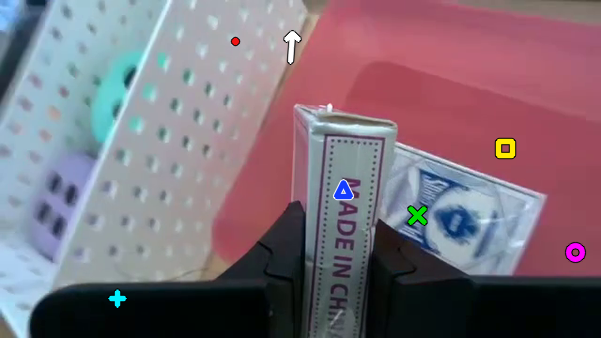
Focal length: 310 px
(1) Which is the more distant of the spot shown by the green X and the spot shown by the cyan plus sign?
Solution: The spot shown by the green X is farther.
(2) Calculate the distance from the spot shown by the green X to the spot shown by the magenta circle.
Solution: Estimated: 8.5 cm.
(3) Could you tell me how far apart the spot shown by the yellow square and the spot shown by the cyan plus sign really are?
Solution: ~22.2 cm
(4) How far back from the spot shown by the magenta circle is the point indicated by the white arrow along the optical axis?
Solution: 10.0 cm more distance.
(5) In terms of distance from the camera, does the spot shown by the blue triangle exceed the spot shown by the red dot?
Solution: no
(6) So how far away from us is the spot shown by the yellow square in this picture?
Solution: About 19.4 cm from the camera.
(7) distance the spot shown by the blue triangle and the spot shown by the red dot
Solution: Around 18.5 cm.
